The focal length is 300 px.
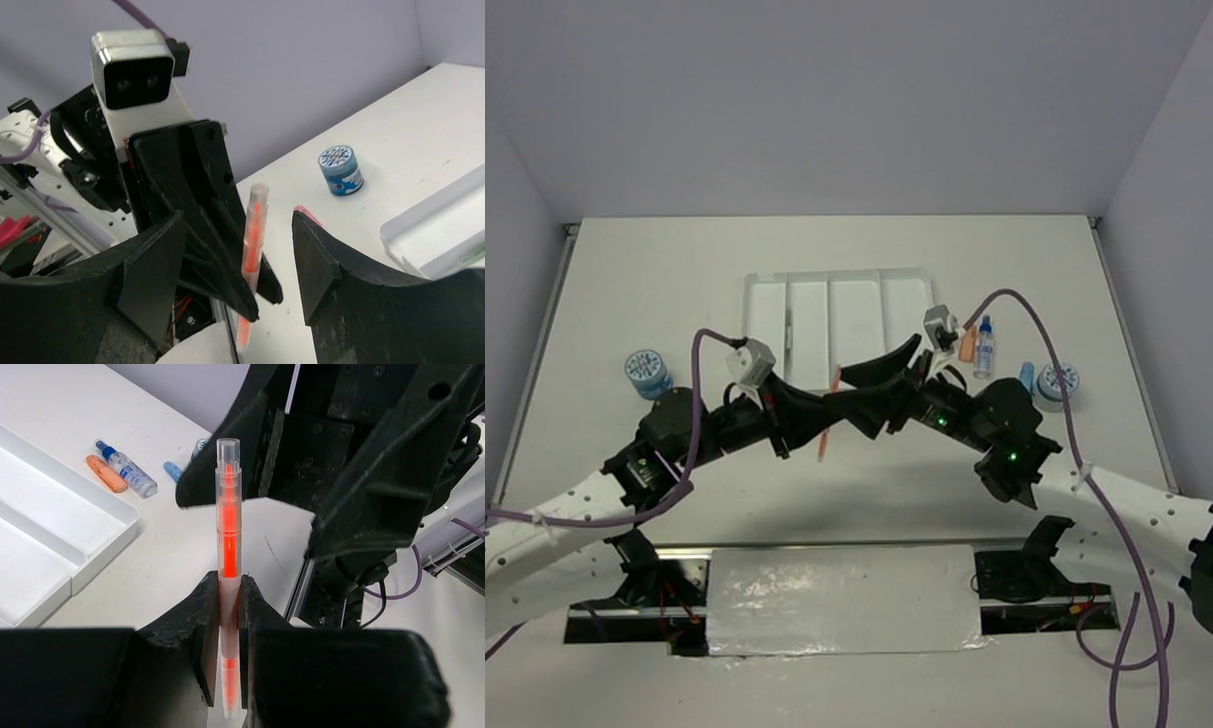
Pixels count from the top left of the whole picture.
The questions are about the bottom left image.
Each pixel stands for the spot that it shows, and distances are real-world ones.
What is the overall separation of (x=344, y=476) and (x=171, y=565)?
14.21 inches

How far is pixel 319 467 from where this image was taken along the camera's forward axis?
163 millimetres

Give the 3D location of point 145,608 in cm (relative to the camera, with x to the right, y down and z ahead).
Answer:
(-12.3, 7.6, 37.5)

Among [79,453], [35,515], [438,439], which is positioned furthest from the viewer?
[79,453]

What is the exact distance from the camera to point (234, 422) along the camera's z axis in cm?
13.3

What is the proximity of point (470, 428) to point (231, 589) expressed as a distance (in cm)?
26.4

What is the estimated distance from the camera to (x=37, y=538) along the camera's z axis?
0.361 m

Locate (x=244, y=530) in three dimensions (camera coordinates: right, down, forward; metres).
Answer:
(0.005, -0.035, 0.544)

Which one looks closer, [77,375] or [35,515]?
[35,515]

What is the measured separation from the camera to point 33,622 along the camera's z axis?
0.302 metres

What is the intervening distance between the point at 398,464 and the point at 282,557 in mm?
418

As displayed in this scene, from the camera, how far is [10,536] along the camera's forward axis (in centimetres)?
35.6

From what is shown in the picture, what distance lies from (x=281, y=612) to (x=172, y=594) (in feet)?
0.558

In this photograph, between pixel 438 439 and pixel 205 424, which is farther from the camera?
pixel 205 424

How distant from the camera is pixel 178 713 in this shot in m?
0.059

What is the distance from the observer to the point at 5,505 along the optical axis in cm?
34.7

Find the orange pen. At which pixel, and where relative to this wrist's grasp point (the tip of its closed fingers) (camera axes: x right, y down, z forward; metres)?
(226, 520), offset (0.000, -0.027, -0.037)

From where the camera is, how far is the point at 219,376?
2.156 ft
